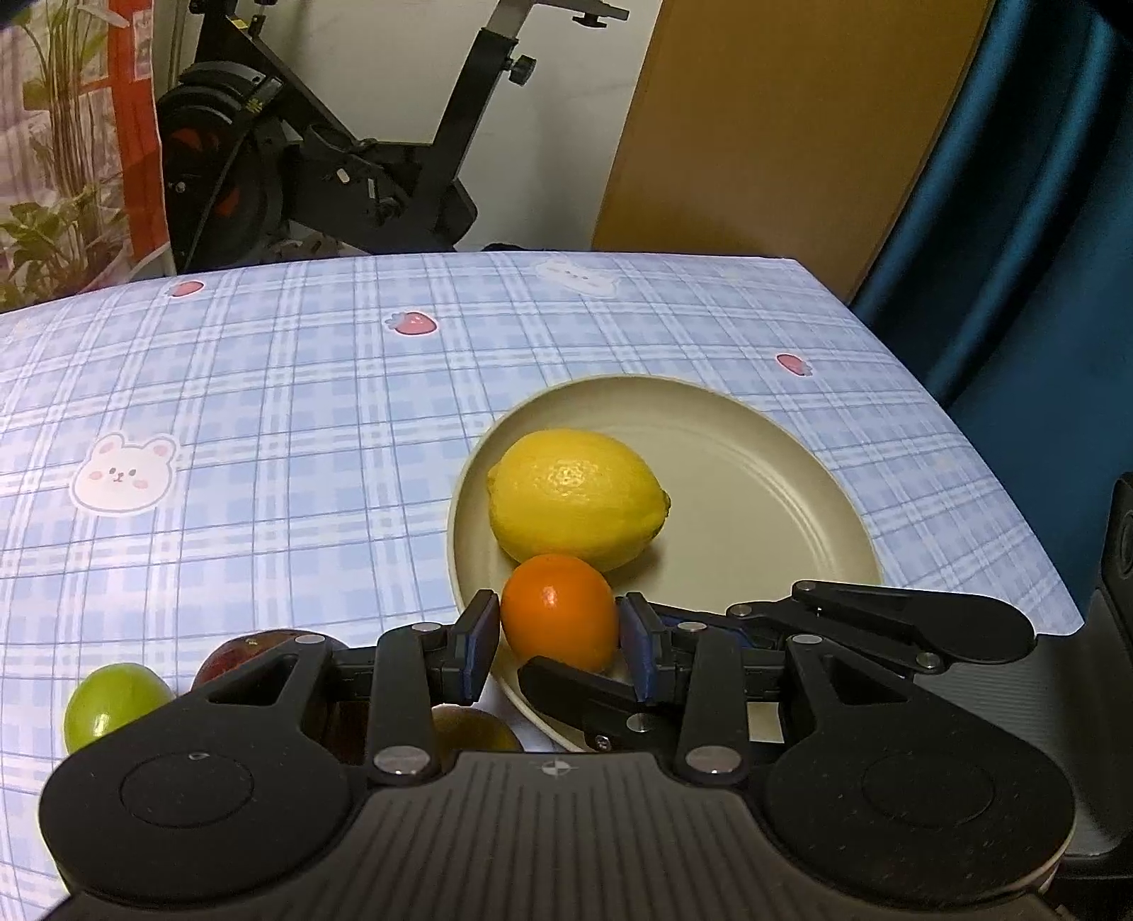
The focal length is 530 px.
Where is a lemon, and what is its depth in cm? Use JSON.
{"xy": [564, 490], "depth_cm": 18.4}
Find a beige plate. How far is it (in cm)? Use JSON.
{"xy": [761, 519], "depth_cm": 25.7}
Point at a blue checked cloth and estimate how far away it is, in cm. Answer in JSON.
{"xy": [297, 417], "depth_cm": 23.5}
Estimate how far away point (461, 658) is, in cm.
10.2
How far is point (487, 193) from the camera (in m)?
1.033
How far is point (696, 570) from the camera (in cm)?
23.0
